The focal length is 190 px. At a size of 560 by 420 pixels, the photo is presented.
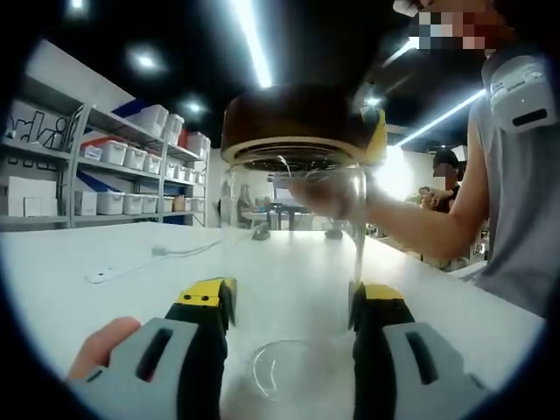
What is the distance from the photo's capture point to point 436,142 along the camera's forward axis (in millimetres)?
3693

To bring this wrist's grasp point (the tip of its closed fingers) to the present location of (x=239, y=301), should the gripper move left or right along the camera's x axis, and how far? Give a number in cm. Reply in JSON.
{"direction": "left", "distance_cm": 2.2}

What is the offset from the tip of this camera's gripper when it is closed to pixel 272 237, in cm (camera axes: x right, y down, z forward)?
(-0.3, -3.5, -4.0)

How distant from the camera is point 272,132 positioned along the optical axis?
0.073m

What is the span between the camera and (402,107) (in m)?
2.866

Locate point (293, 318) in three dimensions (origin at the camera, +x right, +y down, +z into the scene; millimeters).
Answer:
(4, 58, 80)

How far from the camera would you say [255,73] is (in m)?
2.310

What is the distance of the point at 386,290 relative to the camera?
85 millimetres

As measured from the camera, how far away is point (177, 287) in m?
0.227

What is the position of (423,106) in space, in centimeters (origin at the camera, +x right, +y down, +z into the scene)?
(282.5, -201.4, 259.6)

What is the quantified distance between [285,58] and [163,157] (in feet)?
7.324

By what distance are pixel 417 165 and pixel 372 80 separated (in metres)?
3.176

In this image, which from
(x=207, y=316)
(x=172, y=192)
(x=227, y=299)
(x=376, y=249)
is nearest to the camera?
(x=207, y=316)

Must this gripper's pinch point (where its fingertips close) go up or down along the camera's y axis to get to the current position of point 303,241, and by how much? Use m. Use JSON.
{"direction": "up", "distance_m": 0.034}

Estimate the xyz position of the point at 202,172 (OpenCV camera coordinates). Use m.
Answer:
(-1.664, -0.636, 3.416)

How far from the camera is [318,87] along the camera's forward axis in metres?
0.069

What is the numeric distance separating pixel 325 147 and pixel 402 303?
8.8 centimetres

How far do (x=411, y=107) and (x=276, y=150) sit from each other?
4.225 metres

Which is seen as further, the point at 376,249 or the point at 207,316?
the point at 376,249

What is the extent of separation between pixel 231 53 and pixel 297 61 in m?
0.951

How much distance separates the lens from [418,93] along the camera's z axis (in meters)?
2.238

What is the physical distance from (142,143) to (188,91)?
1.265 metres

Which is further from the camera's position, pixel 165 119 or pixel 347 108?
pixel 165 119

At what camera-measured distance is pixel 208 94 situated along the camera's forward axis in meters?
2.735

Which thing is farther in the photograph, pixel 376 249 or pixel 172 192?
pixel 172 192

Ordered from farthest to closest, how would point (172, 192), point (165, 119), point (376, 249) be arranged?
point (172, 192) → point (165, 119) → point (376, 249)

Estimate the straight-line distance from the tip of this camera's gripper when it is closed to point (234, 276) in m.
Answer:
0.045
